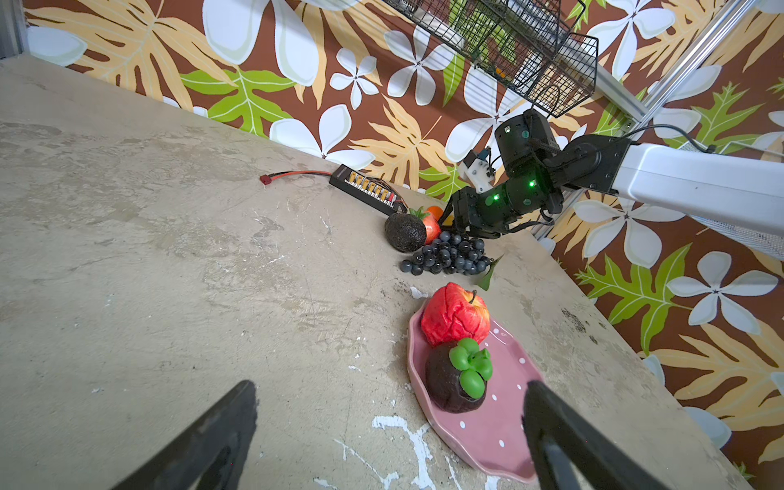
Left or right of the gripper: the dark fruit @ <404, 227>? right
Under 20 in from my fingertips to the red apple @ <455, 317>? Yes.
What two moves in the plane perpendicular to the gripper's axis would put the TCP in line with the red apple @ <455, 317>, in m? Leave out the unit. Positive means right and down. [0.070, 0.111]
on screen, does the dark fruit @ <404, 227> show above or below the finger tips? Above.
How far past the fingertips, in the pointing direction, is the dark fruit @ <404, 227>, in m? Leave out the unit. 0.328
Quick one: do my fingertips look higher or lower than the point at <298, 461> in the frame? Higher.
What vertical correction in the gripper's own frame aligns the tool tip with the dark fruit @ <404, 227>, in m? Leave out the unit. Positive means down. 0.085
